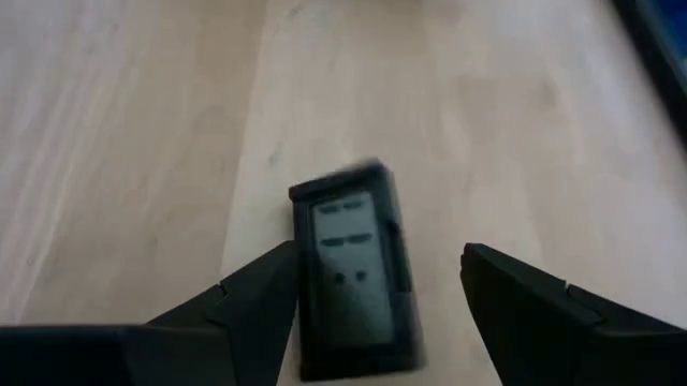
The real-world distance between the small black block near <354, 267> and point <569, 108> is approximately 20.8 centimetres.
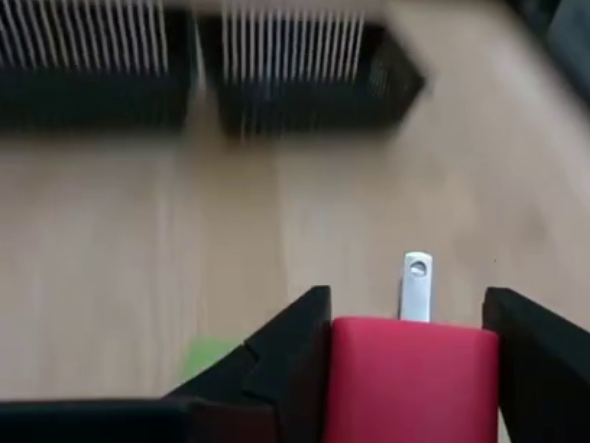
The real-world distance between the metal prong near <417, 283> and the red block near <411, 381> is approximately 2.5 centimetres.
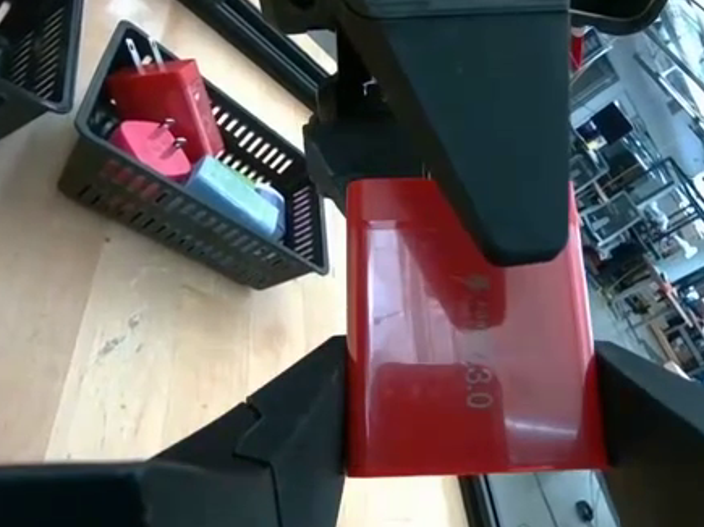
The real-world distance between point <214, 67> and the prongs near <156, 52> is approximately 17.3 centimetres.
